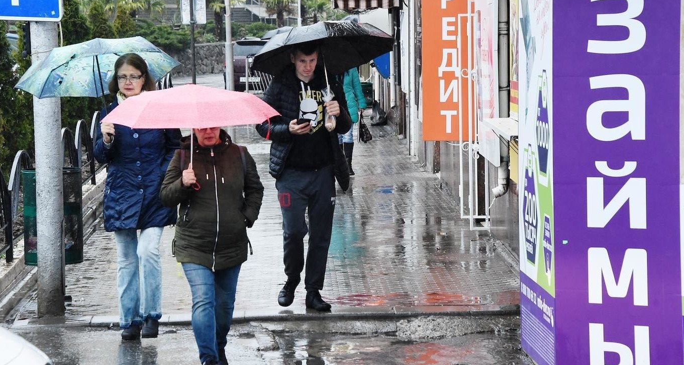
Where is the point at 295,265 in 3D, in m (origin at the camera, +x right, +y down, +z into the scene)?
(-0.34, 0.60, 7.22)

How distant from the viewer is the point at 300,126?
22.1ft

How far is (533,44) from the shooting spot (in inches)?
202

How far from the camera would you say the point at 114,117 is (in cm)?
541

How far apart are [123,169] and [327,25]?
1.72 m

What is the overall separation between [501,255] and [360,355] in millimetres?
3218

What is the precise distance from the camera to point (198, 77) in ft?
161

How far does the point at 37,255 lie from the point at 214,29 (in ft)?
186

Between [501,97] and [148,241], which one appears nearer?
[148,241]

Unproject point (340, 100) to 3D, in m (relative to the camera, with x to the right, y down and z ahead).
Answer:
(-0.01, -0.58, 7.09)

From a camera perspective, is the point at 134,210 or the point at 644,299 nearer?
the point at 644,299

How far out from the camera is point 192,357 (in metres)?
6.23

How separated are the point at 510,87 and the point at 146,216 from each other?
12.1 feet

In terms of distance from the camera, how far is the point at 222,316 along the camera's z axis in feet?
19.0

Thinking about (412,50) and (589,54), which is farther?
(412,50)

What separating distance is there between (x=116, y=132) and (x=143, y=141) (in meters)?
0.18

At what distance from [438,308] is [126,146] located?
2.50 m

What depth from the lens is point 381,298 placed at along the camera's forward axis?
7.63 metres

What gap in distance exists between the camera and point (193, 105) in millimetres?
5310

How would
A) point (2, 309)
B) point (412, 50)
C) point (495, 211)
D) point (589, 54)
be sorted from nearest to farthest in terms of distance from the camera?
1. point (589, 54)
2. point (2, 309)
3. point (495, 211)
4. point (412, 50)

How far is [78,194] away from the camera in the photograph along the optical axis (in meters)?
8.17

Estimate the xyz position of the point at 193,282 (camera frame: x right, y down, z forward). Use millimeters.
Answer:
(-825, 558, 5543)

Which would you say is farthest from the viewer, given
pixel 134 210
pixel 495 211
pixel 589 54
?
pixel 495 211
